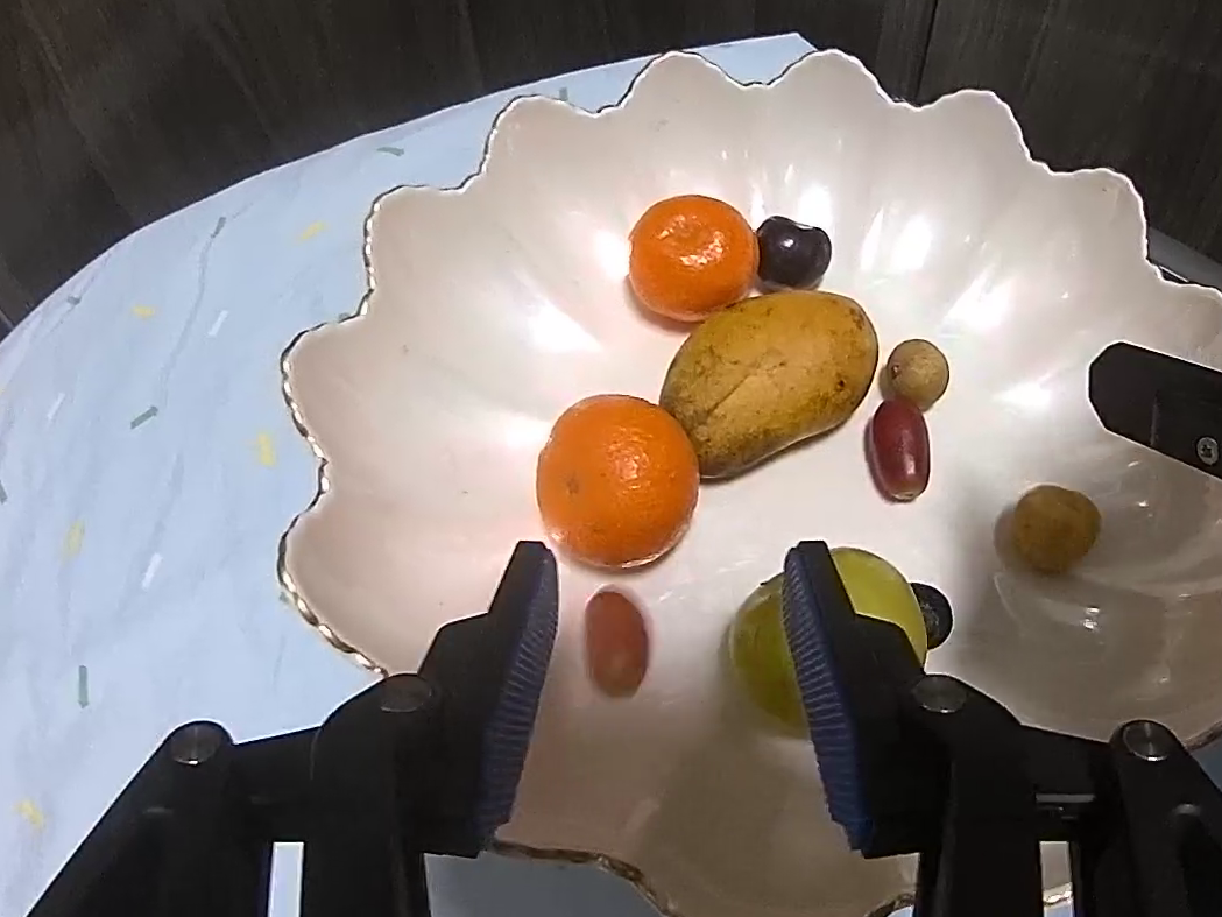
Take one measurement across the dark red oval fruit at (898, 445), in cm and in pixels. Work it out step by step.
Physical span: about 3.1 cm
Edges: (898, 399), (898, 500)
Span in pixels = 500 - 399 = 101 px
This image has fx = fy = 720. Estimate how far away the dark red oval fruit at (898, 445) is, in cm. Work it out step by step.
Distance from the camera = focal length * physical span / span in pixels = 720 * 3.1 / 101 = 22.1 cm
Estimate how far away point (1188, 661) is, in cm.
13.6
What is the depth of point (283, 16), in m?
0.394
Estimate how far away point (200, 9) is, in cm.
33.4
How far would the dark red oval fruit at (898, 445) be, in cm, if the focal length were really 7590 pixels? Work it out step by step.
Distance from the camera = focal length * physical span / span in pixels = 7590 * 3.1 / 101 = 233.0 cm
